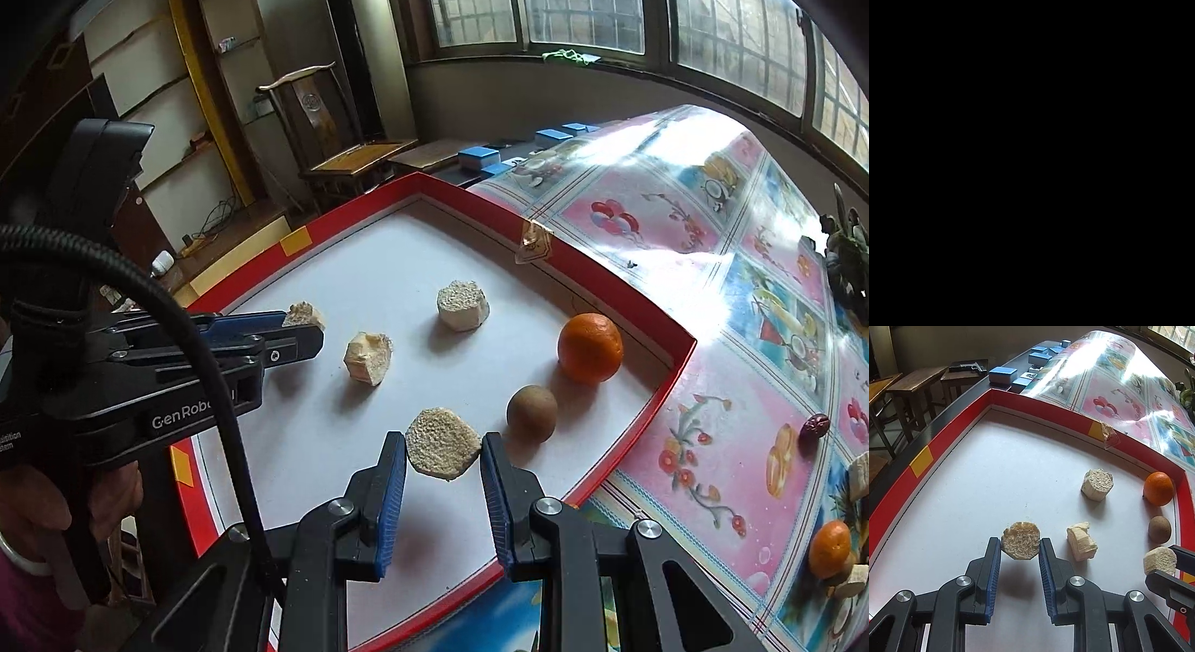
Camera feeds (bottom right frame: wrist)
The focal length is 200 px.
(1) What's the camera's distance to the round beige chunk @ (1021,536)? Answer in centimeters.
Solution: 11.8
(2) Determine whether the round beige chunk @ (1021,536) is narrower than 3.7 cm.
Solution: Yes
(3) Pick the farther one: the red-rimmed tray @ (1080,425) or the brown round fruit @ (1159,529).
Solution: red-rimmed tray
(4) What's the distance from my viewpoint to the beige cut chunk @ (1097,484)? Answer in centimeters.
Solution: 15.7
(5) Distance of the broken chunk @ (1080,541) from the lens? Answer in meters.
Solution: 0.124
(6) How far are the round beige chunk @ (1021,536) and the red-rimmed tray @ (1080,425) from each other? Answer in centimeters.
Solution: 15.2
